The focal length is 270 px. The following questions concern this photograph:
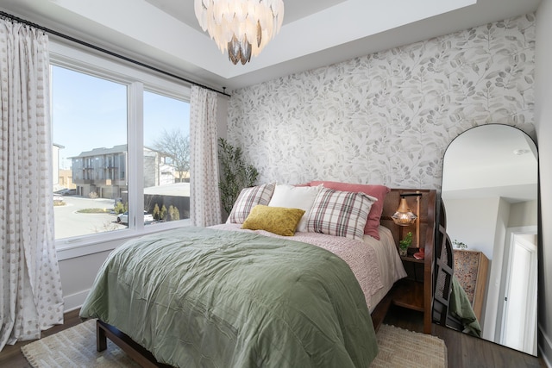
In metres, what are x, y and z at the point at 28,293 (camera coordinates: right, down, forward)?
(-1.84, 0.81, 2.04)

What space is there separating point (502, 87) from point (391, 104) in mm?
831

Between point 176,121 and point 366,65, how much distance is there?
2.29 meters

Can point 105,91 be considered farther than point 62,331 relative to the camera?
Yes

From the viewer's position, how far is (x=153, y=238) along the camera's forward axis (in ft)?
6.11

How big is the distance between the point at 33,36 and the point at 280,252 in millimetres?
2434

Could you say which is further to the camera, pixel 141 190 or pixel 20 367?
pixel 141 190

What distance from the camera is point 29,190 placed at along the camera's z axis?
2.07 metres

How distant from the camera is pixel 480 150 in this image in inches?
85.4

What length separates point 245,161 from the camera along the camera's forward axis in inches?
149

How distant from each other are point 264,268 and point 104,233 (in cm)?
217

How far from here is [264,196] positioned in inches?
109

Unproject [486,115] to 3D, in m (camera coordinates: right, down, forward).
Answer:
(1.71, -0.55, 2.23)

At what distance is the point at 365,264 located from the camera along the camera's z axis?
1.77 metres

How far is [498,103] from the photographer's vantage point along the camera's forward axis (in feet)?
7.18

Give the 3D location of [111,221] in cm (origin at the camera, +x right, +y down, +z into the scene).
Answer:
(-168, 39, 281)

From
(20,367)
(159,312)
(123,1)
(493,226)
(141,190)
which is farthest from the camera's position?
(141,190)

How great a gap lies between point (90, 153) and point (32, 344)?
1.58m

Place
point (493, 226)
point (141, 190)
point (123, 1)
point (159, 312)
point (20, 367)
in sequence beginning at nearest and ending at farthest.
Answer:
point (159, 312) < point (20, 367) < point (493, 226) < point (123, 1) < point (141, 190)

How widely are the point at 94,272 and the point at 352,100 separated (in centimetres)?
305

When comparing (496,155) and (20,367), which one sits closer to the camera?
(20,367)

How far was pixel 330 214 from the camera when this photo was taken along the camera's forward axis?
2205 millimetres

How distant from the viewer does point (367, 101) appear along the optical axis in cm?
279
